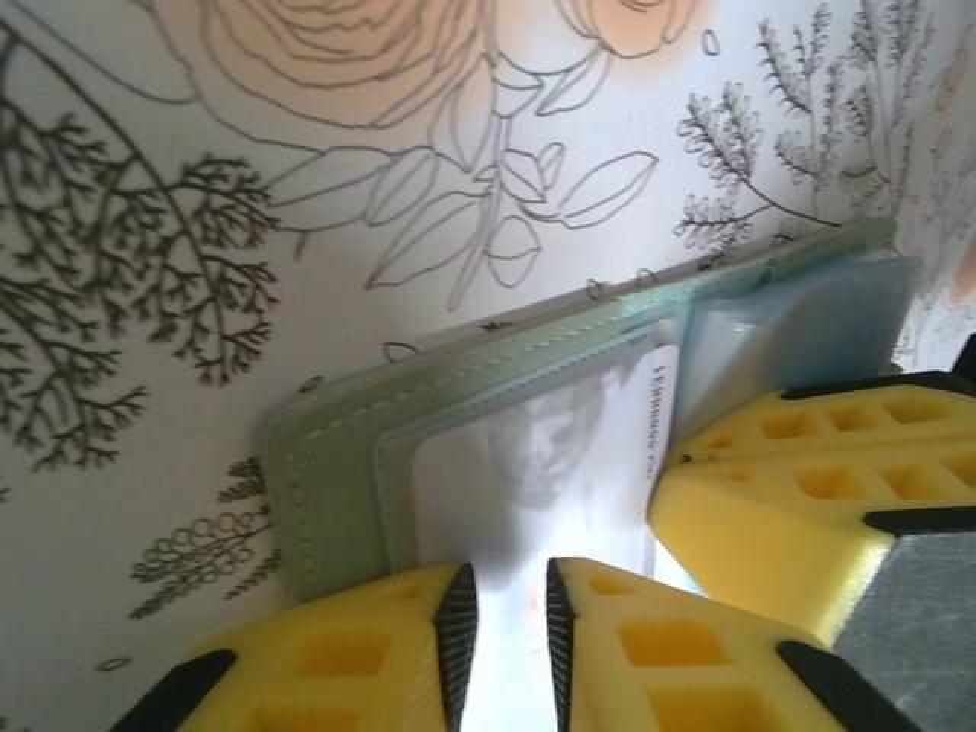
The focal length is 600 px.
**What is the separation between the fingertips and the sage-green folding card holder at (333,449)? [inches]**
1.5 inches

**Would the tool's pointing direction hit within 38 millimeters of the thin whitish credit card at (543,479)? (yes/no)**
yes

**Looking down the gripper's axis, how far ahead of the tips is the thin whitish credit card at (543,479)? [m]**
0.009 meters

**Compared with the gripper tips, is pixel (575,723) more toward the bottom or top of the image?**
bottom

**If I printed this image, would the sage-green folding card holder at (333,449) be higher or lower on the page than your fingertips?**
higher

